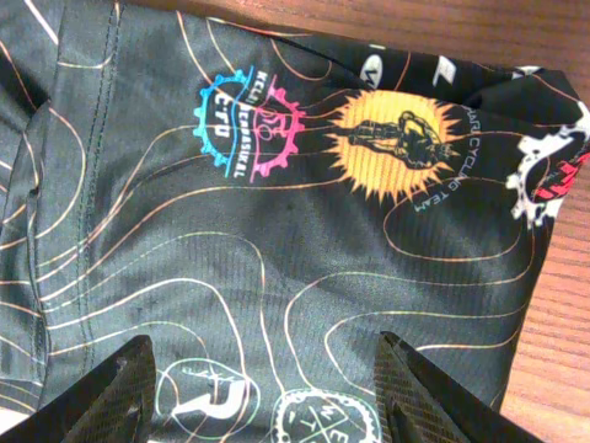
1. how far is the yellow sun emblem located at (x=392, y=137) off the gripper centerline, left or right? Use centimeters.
Close to 4.0 cm right.
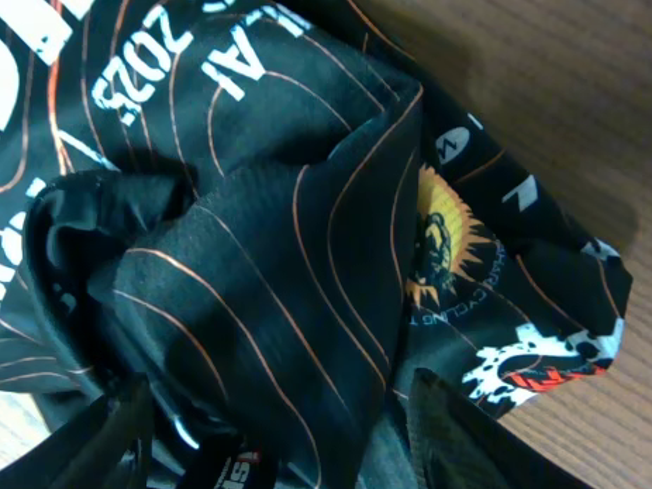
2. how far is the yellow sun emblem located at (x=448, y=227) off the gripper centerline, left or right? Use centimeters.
Close to 4.4 cm right.
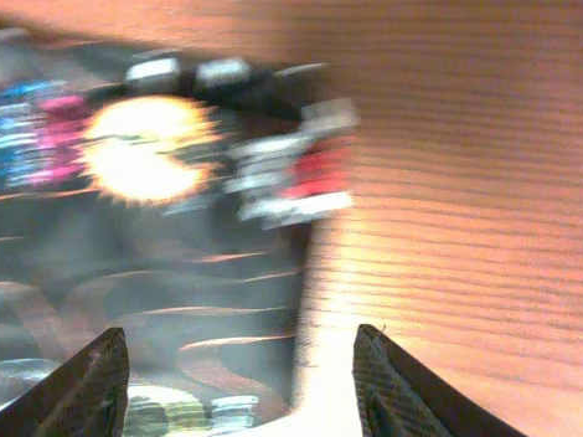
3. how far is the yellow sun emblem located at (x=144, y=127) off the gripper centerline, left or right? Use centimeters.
Close to 3.6 cm left.
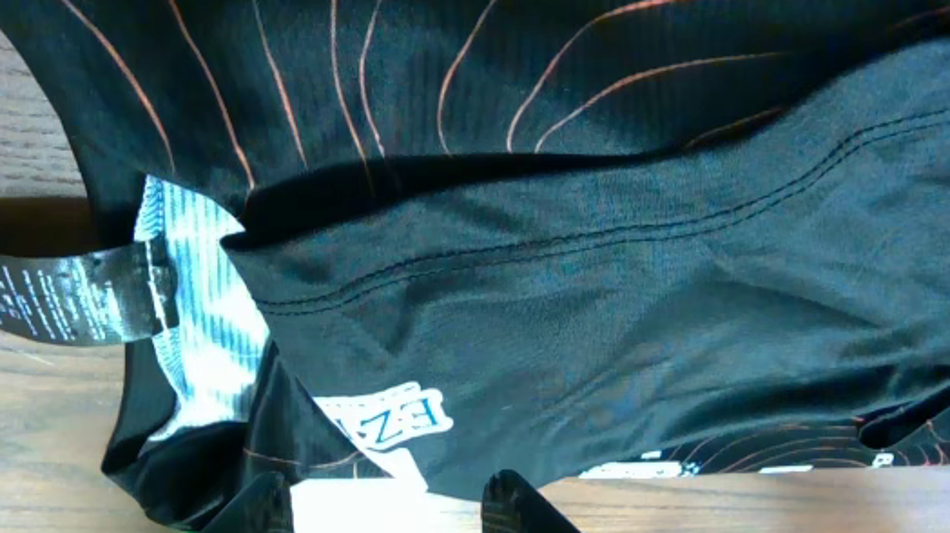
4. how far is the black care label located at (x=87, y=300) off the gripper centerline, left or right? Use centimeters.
Close to 6.9 cm left.
